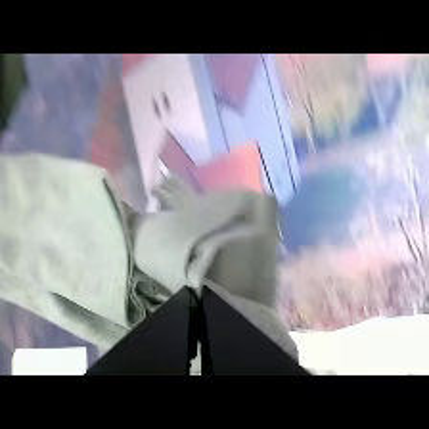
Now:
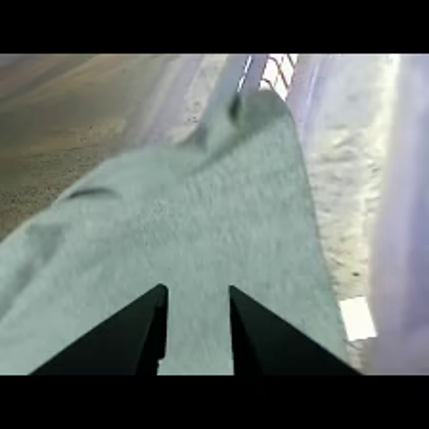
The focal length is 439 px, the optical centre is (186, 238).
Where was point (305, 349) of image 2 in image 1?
on the gripper
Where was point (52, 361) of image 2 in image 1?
on the gripper
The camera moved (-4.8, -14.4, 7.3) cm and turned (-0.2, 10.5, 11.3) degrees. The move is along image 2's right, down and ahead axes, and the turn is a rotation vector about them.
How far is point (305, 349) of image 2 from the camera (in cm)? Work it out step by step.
Same point in image 1: it moves with the camera, so can't triangulate
Depth by eye: about 13.4 cm
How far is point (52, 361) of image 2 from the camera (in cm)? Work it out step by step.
Same point in image 1: it moves with the camera, so can't triangulate
Depth by eye: about 12.9 cm
